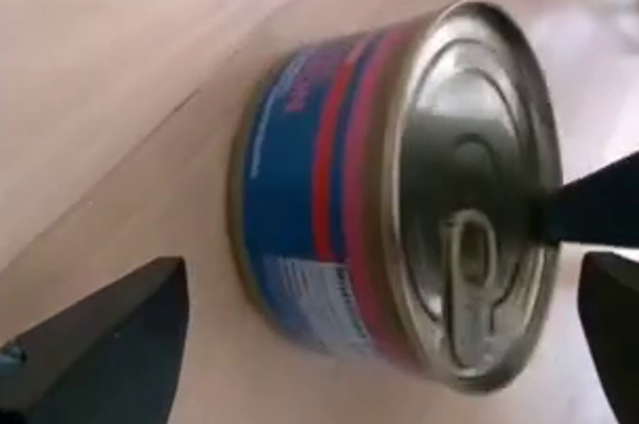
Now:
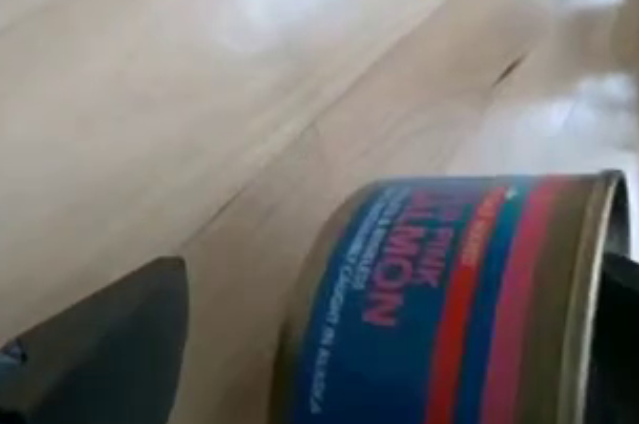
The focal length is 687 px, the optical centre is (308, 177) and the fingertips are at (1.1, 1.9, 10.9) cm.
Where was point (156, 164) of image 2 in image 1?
[96, 75]
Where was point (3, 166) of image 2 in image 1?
out of view
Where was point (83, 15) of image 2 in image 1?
out of view
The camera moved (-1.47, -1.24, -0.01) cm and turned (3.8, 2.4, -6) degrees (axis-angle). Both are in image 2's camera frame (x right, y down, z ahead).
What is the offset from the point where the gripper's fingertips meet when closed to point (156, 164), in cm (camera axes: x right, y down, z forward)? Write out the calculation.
In image 1: (96, 75)
Lens distortion: small
Without the rotation = (96, 75) rotated by (-3.8, -2.4, 6) degrees = (76, 97)
Disparity in x = 76 − 156 = -80 px
Pixels from centre = 76 − 308 = -232 px
Depth = (focal length × move right − pixels from centre × move ahead) ÷ disparity = (687 × (-1.47) − (-232) × (-0.01)) ÷ (-80) = (-1009.89 − 2.32) ÷ (-80) = -1012.21 ÷ (-80) = 12.7 cm
Right of the camera = (x − centre x) × depth ÷ focal length = (156 − 308) × 12.7 ÷ 687 = -2.8 cm
Down from the camera = (y − centre y) × depth ÷ focal length = (164 − 177) × 12.7 ÷ 687 = -0.2 cm
From the fingertips = (right, down, depth) − fingertips = (-2.8, -0.2, 12.7) − (1.1, 1.9, 10.9) = (-3.9, -2.1, 1.8) cm
If I closed now, would that point be between the fingertips? no
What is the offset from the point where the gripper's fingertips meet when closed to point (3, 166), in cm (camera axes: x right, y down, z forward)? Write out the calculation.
In image 1: out of view, so can't triangulate
Depth ≈ 9.8 cm
Right of the camera = (x − centre x) × depth ÷ focal length = (3 − 308) × 9.8 ÷ 687 = -4.4 cm
Down from the camera = (y − centre y) × depth ÷ focal length = (166 − 177) × 9.8 ÷ 687 = -0.2 cm
From the fingertips = (right, down, depth) − fingertips = (-4.4, -0.2, 9.8) − (1.1, 1.9, 10.9) = (-5.5, -2.1, -1.1) cm
If I closed now, would that point be between the fingertips? no
